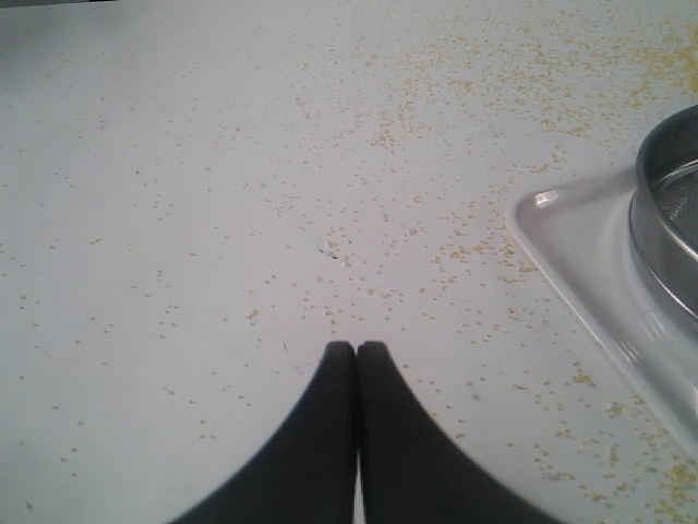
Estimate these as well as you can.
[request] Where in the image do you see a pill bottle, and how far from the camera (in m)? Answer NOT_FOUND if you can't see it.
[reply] NOT_FOUND
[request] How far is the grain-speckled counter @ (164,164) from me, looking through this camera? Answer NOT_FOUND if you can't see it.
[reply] The camera is 0.414 m from the grain-speckled counter @ (164,164).
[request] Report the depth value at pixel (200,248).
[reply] The camera is 0.343 m from pixel (200,248).
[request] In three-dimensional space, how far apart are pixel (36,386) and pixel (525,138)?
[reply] They're about 0.351 m apart.
